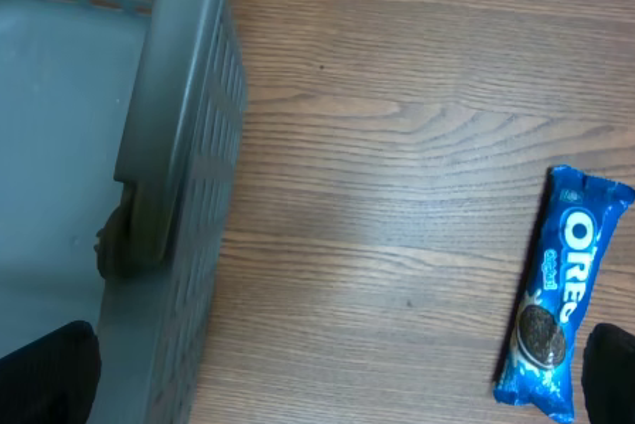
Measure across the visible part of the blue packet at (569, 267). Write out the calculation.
Real span ≈ 18.8 cm
Endpoints: (531, 403), (595, 178)
Apparent span = sqrt((595 - 531)^2 + (403 - 178)^2) = 234 px
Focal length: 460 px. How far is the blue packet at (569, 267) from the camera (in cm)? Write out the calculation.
Depth = focal length * real span / apparent span = 460 * 18.8 / 234 = 37.0 cm
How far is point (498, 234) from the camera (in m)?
0.396
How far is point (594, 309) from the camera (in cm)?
39.6
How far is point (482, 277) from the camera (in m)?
0.395
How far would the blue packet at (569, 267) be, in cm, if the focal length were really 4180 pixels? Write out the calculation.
Depth = focal length * real span / apparent span = 4180 * 18.8 / 234 = 335.8 cm
